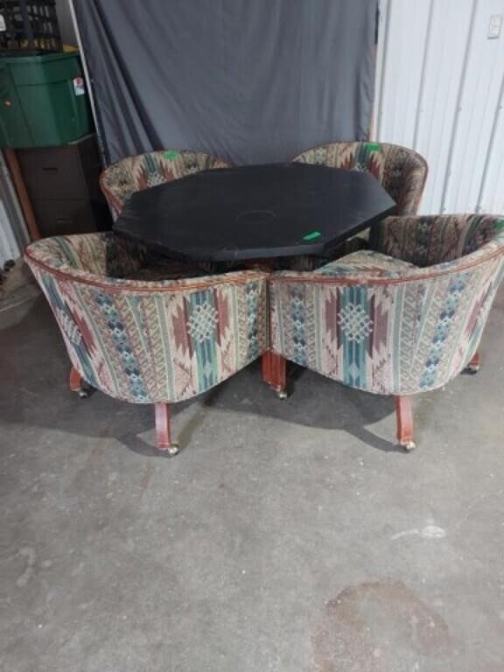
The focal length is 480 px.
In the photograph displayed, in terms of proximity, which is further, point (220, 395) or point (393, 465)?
point (220, 395)

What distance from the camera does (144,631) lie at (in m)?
1.19

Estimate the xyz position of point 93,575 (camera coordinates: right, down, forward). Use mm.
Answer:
(-438, 661, 1314)

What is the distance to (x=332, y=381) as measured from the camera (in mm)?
2004

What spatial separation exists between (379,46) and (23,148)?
2.01 metres

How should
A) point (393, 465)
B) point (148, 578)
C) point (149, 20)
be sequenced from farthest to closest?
point (149, 20) > point (393, 465) > point (148, 578)

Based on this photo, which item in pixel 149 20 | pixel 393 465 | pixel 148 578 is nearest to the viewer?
pixel 148 578

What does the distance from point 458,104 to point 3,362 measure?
2705 millimetres

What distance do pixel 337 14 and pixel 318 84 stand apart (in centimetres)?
31

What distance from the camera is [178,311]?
1.35 meters

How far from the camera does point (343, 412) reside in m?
1.83

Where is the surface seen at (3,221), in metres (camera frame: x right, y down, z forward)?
(-1.50, -0.69, 2.87)

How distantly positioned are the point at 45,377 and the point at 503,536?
1.83 m

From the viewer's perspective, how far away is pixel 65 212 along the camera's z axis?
286cm

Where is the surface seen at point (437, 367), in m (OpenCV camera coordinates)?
(0.58, 0.10, 1.49)

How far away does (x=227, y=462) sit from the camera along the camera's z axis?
1643 millimetres

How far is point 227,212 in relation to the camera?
182cm

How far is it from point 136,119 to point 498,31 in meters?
1.91

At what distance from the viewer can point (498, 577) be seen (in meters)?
1.26

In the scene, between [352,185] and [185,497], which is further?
[352,185]

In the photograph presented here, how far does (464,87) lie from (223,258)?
1.96m

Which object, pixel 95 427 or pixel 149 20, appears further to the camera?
pixel 149 20

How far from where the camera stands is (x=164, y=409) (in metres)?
1.65
